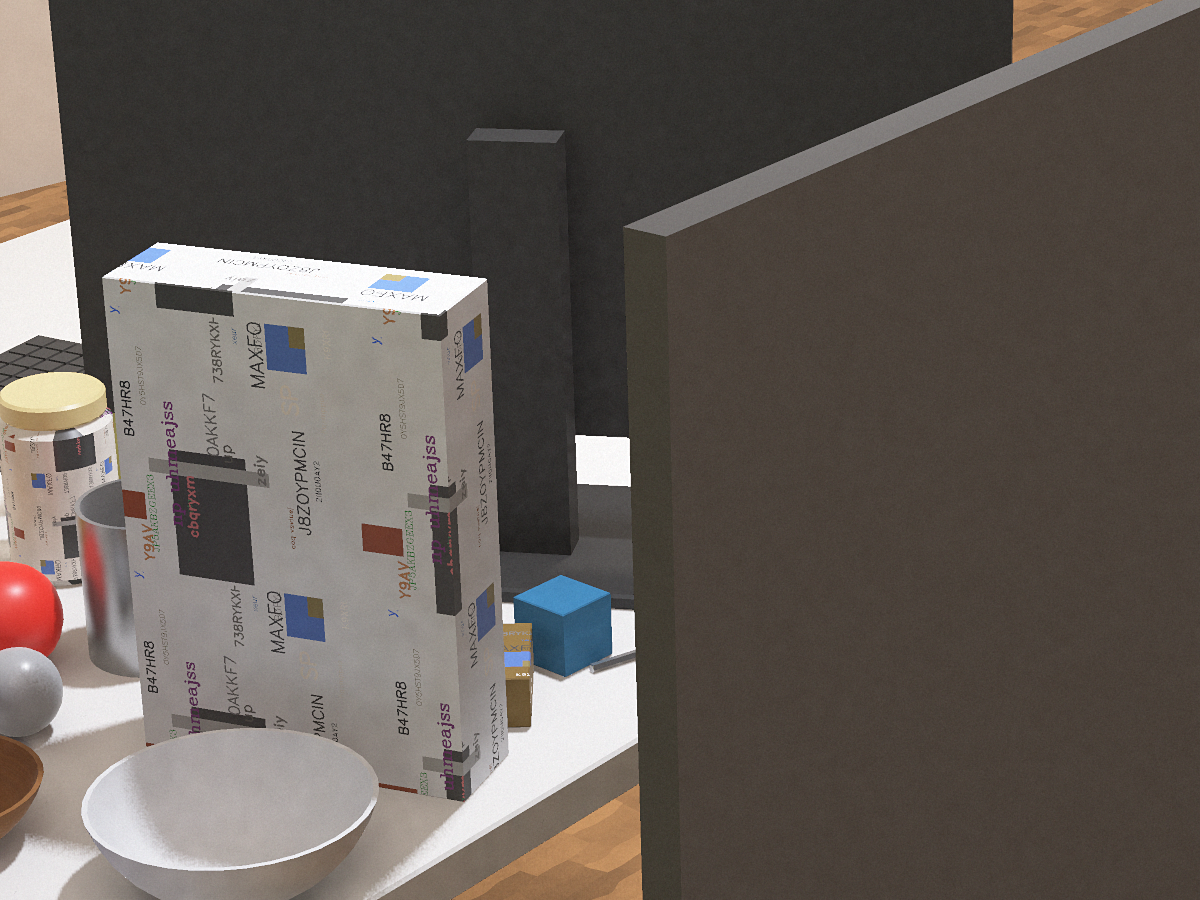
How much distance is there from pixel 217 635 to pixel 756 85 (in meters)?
0.461

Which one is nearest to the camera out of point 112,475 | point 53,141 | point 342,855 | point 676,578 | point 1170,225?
point 676,578

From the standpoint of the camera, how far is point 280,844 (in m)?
1.712

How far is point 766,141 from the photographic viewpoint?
1930 mm

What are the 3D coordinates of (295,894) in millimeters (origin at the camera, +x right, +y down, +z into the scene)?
(-155, 226, 1644)

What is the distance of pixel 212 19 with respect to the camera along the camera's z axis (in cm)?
197.0

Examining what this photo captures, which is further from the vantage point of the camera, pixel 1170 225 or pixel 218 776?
pixel 218 776

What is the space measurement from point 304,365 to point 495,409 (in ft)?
1.062

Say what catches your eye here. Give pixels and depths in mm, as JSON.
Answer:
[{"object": "box", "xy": [313, 506], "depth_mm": 1724}, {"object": "ball", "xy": [27, 691], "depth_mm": 1818}]

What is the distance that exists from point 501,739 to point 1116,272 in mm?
514

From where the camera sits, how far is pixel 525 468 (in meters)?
2.014

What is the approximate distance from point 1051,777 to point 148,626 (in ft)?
1.806

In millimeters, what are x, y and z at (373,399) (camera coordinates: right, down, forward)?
(-118, -26, 1684)

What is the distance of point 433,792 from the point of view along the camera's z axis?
176.3 centimetres

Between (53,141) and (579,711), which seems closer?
(579,711)

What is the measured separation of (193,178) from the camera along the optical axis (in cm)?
201.3

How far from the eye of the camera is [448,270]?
2.003 metres

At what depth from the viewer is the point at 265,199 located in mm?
2009
